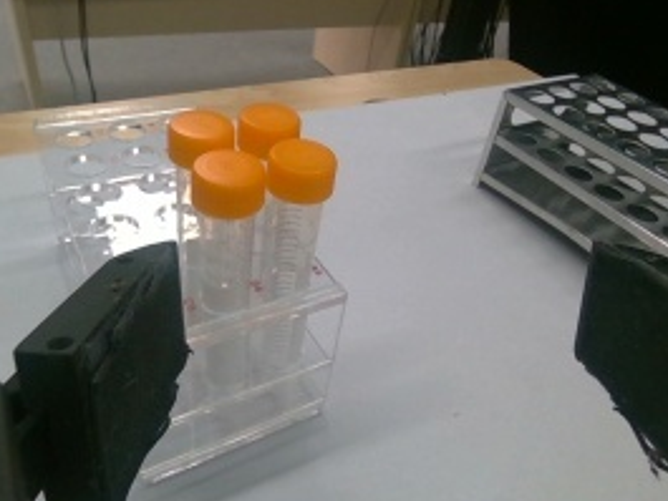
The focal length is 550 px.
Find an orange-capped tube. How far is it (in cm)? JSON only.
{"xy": [268, 122], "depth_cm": 17.6}
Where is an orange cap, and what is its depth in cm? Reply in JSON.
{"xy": [301, 172], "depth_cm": 15.8}
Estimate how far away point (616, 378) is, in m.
0.089
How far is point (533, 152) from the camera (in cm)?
35.8
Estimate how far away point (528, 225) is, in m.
0.370
